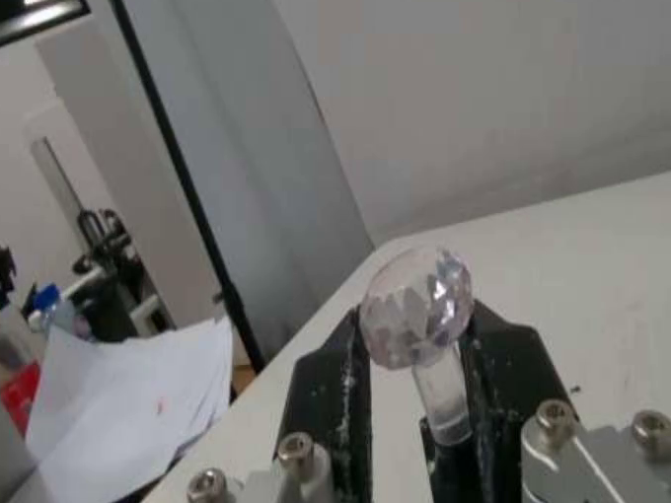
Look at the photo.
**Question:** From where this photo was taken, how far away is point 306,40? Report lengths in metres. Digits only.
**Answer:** 0.566

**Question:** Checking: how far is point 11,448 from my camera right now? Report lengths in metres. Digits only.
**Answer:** 0.629

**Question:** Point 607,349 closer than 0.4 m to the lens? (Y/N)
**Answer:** Y

